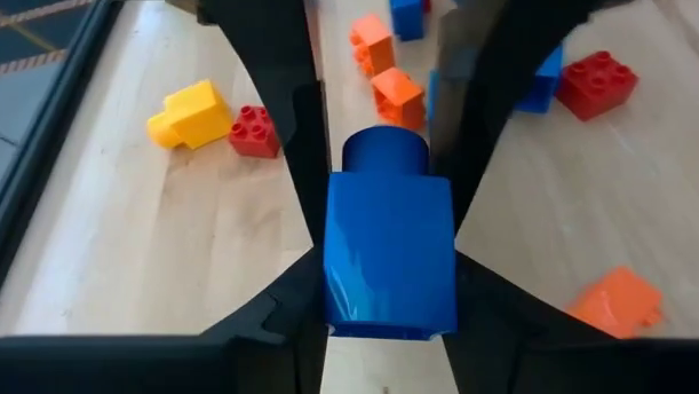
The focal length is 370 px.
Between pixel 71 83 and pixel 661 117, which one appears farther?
pixel 71 83

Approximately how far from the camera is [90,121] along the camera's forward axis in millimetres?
335

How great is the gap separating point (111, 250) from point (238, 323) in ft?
0.80

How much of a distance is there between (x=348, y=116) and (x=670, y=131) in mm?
200

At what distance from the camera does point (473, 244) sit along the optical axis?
0.674ft

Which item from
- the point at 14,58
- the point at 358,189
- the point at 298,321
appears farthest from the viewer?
the point at 14,58

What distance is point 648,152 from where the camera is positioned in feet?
0.69

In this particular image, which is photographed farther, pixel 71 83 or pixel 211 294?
pixel 71 83

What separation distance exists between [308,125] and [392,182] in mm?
26

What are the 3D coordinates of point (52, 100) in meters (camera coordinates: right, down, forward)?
(-0.268, -0.087, 0.332)

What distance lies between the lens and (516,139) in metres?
0.23

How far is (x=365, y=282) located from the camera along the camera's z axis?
8.1 centimetres

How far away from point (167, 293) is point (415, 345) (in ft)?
0.50

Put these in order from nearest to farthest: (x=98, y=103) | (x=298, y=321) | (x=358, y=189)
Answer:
(x=298, y=321) → (x=358, y=189) → (x=98, y=103)

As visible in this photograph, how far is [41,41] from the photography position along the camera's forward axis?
219.2 cm

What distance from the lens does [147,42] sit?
38.4cm

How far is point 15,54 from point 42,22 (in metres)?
0.29

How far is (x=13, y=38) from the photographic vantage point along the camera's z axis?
2.29m

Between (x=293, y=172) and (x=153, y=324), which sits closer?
(x=293, y=172)

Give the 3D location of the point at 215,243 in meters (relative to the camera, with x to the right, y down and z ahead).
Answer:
(-0.087, 0.030, 0.241)

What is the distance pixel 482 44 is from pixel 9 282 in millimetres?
335

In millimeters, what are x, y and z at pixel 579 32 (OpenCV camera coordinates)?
(168, -120, 269)

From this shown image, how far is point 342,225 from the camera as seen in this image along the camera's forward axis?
87 millimetres
